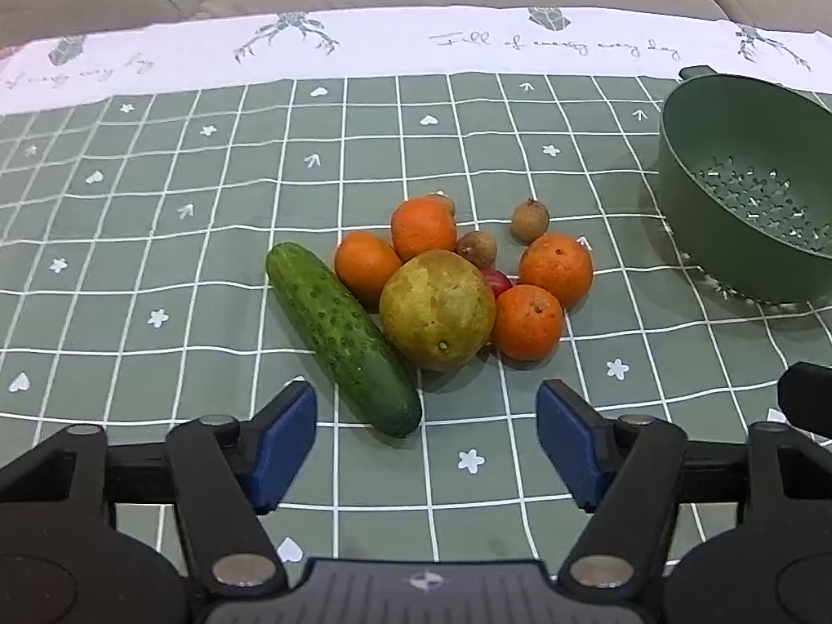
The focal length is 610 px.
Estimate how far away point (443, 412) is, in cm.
32.8
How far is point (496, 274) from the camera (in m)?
0.37
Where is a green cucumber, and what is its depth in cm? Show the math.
Pixel: (333, 323)
Endpoints: (317, 356), (371, 320)
Size in the image = sqrt((371 - 317)**2 + (356 - 320)**2) = 65 px
True size ~ 3.6 cm
Depth = focal length * true size / size in the image = 610 * 3.6 / 65 = 33.8 cm
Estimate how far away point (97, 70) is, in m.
0.58
